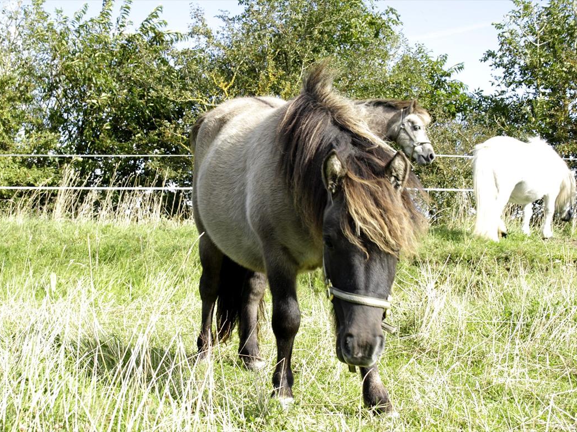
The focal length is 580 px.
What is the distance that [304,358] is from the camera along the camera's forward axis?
4115 millimetres

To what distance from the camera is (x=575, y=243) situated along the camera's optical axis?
845cm

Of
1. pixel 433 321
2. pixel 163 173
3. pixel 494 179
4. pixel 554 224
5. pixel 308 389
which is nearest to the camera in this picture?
pixel 308 389

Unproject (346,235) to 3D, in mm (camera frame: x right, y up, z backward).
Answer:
(266, -88, -2665)

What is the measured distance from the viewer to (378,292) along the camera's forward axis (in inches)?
105

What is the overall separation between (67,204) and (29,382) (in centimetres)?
790

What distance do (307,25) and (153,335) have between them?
10.3 meters

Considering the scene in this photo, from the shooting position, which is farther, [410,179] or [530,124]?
[530,124]

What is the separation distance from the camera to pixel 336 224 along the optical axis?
8.99ft

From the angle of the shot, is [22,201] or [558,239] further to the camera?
[22,201]

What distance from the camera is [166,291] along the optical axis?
5.18 m

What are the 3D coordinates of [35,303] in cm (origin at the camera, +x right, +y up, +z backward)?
(-178, -62, -407)

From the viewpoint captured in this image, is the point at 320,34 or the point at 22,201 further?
the point at 320,34

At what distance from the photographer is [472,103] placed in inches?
595

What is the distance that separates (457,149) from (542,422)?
9.69 metres

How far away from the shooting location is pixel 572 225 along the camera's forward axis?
944 cm

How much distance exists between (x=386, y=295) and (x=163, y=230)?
20.7 feet

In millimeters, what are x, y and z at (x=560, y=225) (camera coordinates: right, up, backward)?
(4782, -171, -10257)

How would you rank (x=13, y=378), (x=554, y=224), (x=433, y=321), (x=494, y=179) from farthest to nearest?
(x=554, y=224)
(x=494, y=179)
(x=433, y=321)
(x=13, y=378)

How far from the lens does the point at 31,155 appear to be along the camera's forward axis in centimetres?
1043

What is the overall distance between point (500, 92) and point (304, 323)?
1142 cm

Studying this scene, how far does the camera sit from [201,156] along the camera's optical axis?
16.6ft

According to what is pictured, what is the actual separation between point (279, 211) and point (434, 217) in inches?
309
